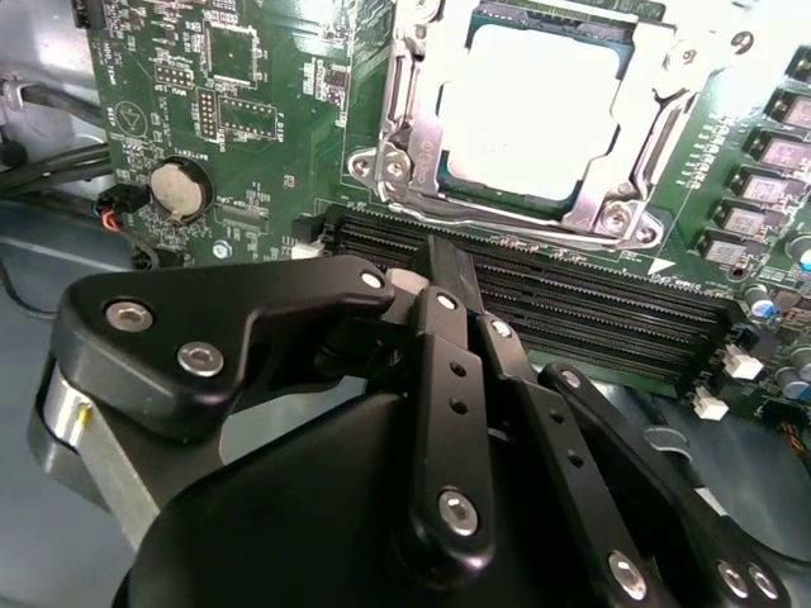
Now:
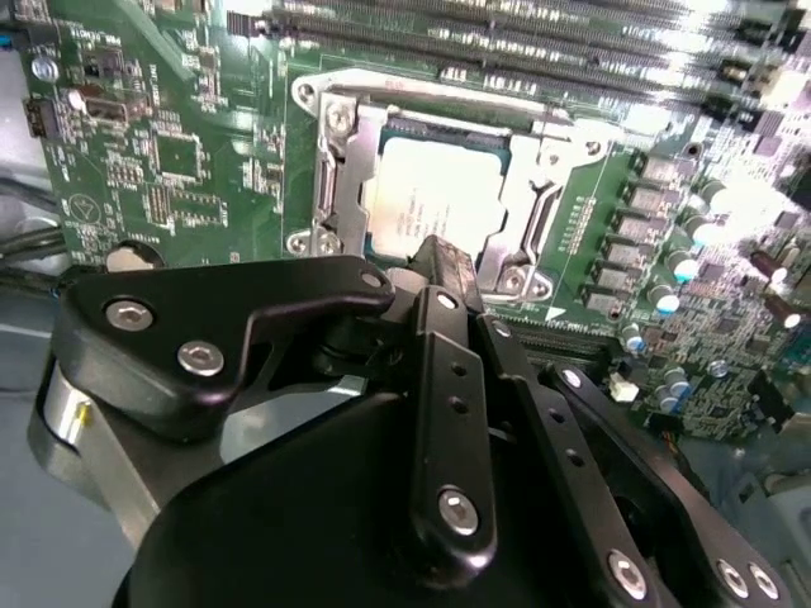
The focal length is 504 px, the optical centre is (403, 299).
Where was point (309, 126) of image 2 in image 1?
[384, 14]
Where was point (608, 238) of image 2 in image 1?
[745, 170]
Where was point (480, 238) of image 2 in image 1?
[581, 163]
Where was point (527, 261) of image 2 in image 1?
[636, 196]
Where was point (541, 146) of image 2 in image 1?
[674, 38]
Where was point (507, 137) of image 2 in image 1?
[631, 26]
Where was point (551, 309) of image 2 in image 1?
[657, 261]
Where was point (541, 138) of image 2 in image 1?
[675, 28]
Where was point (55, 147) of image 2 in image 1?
[101, 43]
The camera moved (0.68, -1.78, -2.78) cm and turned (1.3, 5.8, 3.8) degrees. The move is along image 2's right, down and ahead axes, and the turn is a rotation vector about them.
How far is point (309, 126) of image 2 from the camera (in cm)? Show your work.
In image 1: (384, 14)
Lens distortion: small
With the camera's turn undone = (384, 14) rotated by (-1.3, -5.8, -3.8) degrees = (315, 29)
Shift in y = 29 - 126 = -97 px
Pixels from centre = 29 - 299 = -270 px
Depth = (focal length * move down - pixels from centre * move ahead) / shift = (504 * (-1.78) - (-270) * (-2.78)) / (-97) = (-897.12 - 750.6) / (-97) = -1647.72 / (-97) = 17.0 cm
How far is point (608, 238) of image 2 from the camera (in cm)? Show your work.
In image 1: (745, 170)
Lens distortion: small
With the camera's turn undone = (745, 170) rotated by (-1.3, -5.8, -3.8) degrees = (665, 170)
Shift in y = 170 - 238 = -68 px
Pixels from centre = 170 - 299 = -129 px
Depth = (focal length * move down - pixels from centre * move ahead) / shift = (504 * (-1.78) - (-129) * (-2.78)) / (-68) = (-897.12 - 358.62) / (-68) = -1255.74 / (-68) = 18.5 cm
